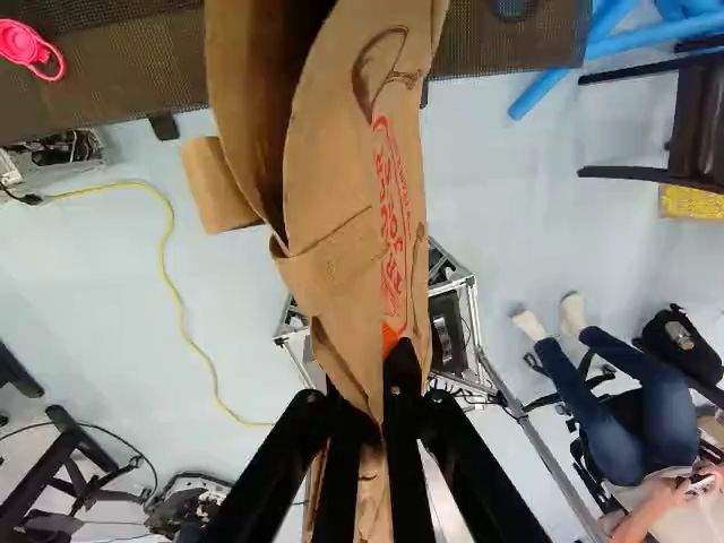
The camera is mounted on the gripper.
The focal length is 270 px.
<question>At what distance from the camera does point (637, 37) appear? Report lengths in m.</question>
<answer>Roughly 0.814 metres</answer>
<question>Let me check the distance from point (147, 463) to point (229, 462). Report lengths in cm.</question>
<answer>Roughly 46.8 centimetres</answer>
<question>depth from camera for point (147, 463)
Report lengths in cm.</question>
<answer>Roughly 160.6 centimetres</answer>
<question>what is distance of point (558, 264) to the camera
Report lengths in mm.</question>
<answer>Roughly 1411 millimetres</answer>
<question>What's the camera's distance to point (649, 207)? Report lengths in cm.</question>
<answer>Roughly 133.5 centimetres</answer>
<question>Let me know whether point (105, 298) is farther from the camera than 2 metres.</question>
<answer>No</answer>
